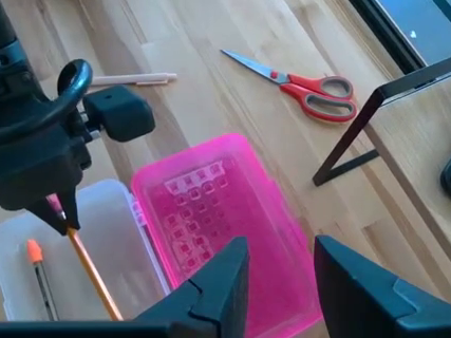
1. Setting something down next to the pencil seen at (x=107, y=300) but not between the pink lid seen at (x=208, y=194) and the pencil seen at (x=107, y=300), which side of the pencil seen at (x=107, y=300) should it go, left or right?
left
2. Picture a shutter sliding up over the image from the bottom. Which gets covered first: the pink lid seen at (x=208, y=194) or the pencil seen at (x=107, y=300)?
the pencil
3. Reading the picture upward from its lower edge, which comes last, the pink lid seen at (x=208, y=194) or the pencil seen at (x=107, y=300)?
the pink lid
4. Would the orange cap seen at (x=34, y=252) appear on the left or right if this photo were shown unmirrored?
left
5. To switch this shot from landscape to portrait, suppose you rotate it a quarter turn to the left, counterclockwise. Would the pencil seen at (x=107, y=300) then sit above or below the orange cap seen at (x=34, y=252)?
above
